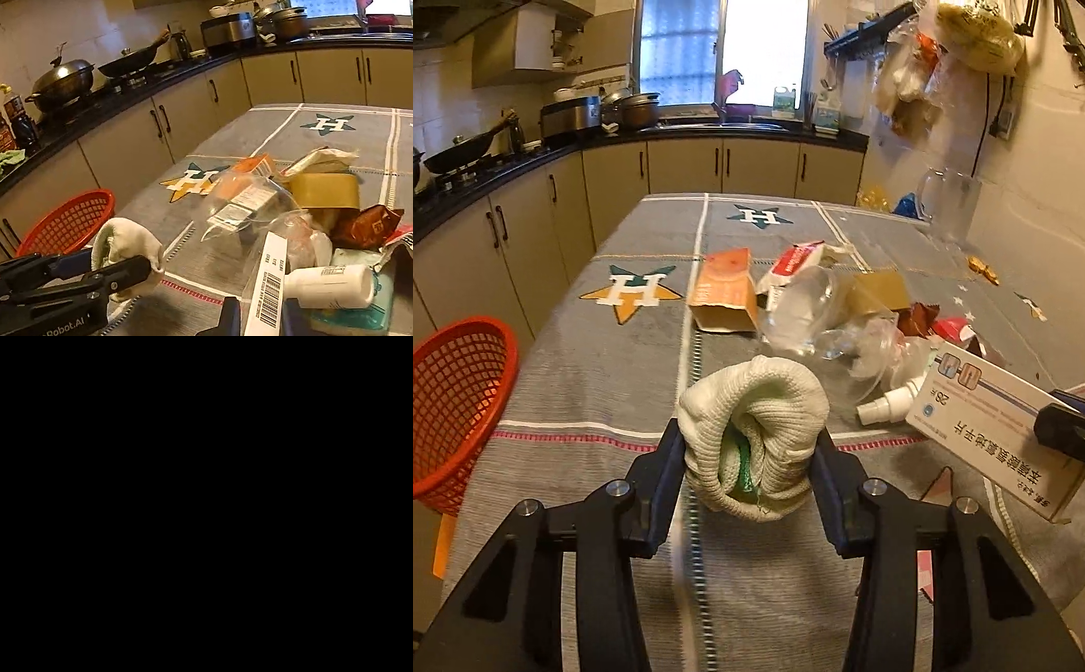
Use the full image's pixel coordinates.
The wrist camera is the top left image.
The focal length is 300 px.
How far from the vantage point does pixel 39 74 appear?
129.4 centimetres

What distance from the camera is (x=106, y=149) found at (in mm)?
1074

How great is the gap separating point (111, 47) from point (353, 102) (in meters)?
1.426

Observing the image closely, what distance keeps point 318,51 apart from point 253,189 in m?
1.414

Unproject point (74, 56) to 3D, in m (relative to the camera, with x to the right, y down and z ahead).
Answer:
(-0.743, -0.641, 1.447)

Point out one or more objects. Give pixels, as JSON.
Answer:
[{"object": "long white carton", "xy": [265, 310]}]

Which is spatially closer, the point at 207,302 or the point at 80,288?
the point at 80,288

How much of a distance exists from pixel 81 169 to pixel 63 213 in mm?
496

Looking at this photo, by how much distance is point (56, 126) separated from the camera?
1132mm

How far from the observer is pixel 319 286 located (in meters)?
0.169

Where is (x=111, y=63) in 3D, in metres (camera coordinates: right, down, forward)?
(-0.481, -0.536, 1.365)

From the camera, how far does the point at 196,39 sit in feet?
7.048

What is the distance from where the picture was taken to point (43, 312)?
123mm

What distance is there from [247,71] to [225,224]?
5.343 feet

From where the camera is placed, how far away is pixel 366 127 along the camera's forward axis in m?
0.468

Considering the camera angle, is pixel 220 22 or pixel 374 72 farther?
pixel 220 22

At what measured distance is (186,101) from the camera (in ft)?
4.628

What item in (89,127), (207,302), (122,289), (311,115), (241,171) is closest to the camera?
(122,289)
